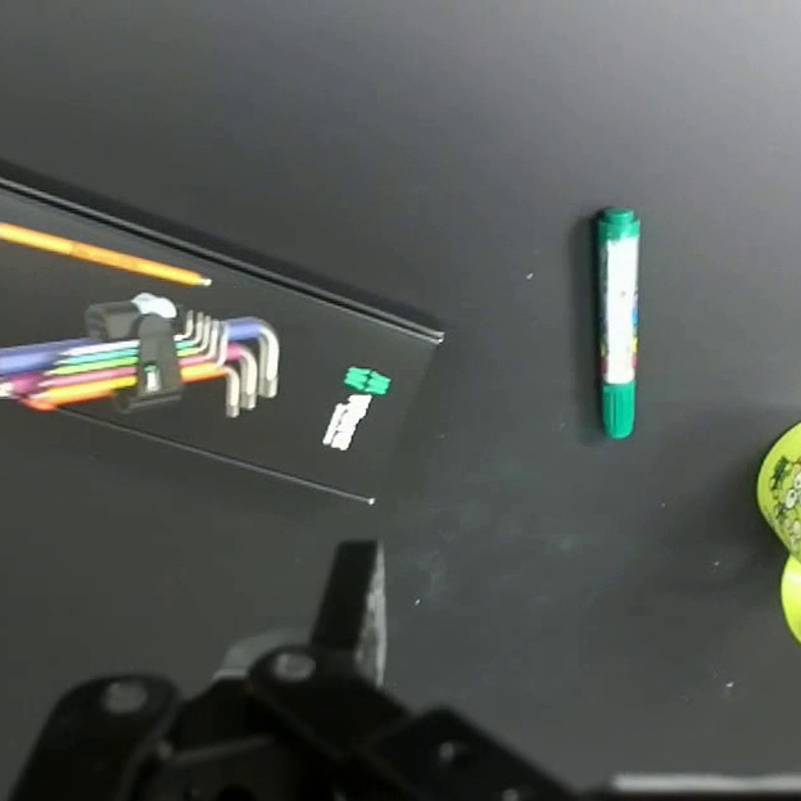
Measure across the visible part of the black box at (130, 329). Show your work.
Actual size ≈ 9.8 cm
Edge pixels: (97, 422), (168, 228)
Size in the image = √((168 - 97)² + (422 - 228)²) = 207 px
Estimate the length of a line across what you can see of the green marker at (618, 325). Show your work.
Actual size ≈ 11.9 cm
Edge pixels: (618, 209), (618, 438)
Size in the image = 438 - 209 = 229 px
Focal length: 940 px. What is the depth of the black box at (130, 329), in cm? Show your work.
Depth = focal length · actual size / size in the image = 940 · 9.8 / 207 = 44.5 cm
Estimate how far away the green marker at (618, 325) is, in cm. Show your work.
Depth = focal length · actual size / size in the image = 940 · 11.9 / 229 = 48.8 cm
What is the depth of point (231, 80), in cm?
41.5
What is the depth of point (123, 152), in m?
0.423
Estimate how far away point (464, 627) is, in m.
0.564
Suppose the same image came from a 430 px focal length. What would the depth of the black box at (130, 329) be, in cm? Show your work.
Depth = focal length · actual size / size in the image = 430 · 9.8 / 207 = 20.4 cm
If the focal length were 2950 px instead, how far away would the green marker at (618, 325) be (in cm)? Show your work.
Depth = focal length · actual size / size in the image = 2950 · 11.9 / 229 = 153.3 cm
